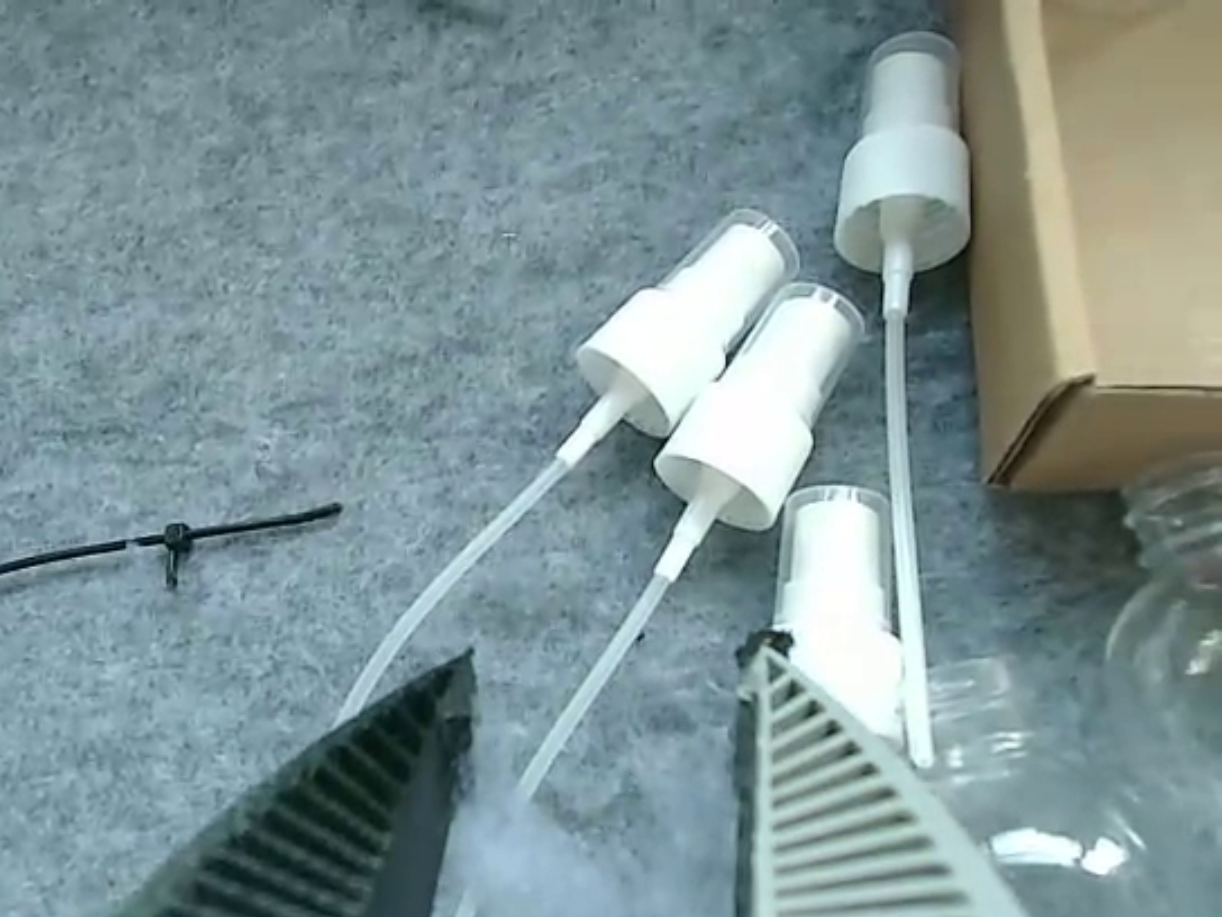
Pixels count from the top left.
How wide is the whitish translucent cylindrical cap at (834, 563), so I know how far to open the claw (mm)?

17mm

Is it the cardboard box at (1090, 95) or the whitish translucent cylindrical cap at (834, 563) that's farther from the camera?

the cardboard box

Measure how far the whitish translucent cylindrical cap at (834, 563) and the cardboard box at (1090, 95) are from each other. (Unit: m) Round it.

0.11m

